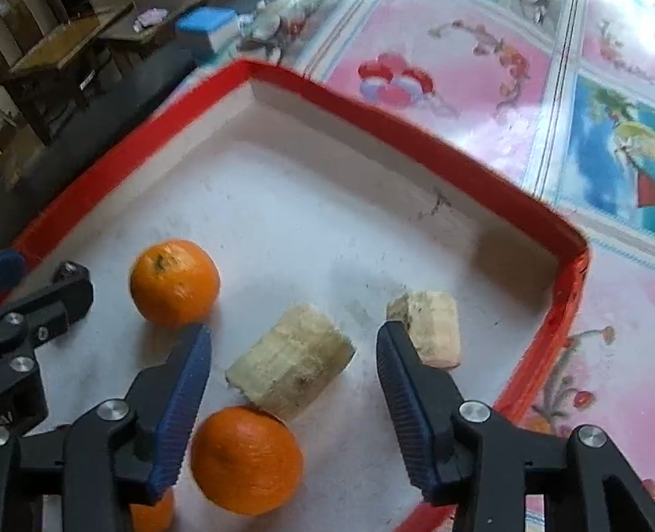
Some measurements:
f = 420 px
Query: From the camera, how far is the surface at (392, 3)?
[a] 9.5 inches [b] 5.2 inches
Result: a
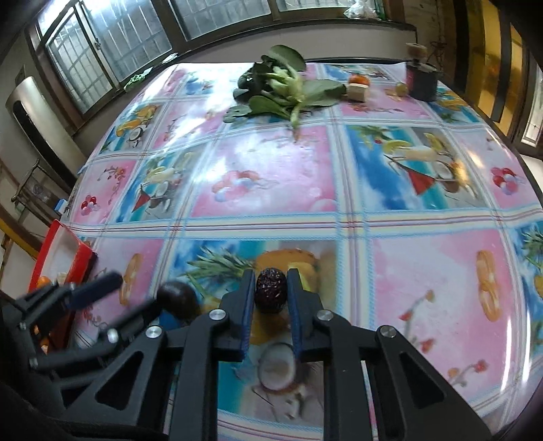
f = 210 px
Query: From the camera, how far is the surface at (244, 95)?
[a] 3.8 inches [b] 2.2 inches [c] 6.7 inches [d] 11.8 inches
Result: d
